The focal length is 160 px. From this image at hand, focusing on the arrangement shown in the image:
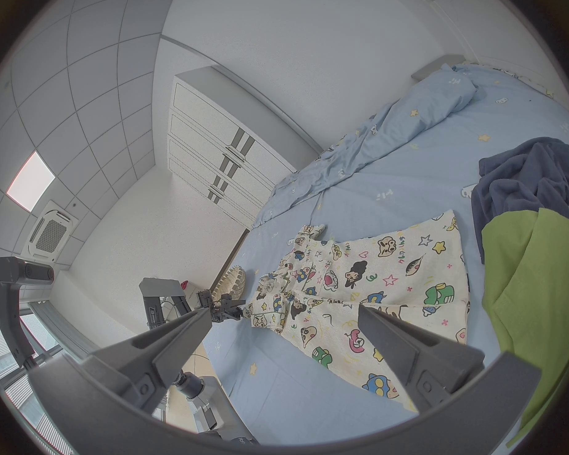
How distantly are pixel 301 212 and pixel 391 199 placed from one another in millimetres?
471

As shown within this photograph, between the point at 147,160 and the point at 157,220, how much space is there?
1416 mm

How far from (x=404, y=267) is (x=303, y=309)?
0.247 meters

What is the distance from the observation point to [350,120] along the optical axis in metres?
1.299

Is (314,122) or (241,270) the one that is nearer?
(241,270)

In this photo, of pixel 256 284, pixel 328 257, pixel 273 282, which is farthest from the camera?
pixel 256 284

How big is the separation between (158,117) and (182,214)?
201.9 centimetres

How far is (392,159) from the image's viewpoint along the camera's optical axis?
460mm

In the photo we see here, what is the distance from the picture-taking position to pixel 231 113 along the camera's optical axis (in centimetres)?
116.8

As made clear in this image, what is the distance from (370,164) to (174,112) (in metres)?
1.910

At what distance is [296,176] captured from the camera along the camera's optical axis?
1.178m

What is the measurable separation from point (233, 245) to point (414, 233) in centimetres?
357.0

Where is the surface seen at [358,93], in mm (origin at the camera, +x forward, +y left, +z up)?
(1072, -652, 1178)

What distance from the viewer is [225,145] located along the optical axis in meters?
1.460

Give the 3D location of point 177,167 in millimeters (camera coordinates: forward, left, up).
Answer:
(2048, 1618, 911)

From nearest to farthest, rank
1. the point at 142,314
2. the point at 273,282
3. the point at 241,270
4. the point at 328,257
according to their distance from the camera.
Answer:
1. the point at 328,257
2. the point at 273,282
3. the point at 241,270
4. the point at 142,314

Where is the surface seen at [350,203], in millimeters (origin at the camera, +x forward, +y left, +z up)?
(511, -222, 80)

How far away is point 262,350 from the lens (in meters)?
0.378

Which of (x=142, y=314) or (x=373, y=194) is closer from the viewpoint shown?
(x=373, y=194)

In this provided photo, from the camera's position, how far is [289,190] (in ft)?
3.439

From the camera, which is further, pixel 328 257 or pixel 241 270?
pixel 241 270

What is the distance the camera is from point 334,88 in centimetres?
112.6

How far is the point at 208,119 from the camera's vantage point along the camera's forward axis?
1.256 meters
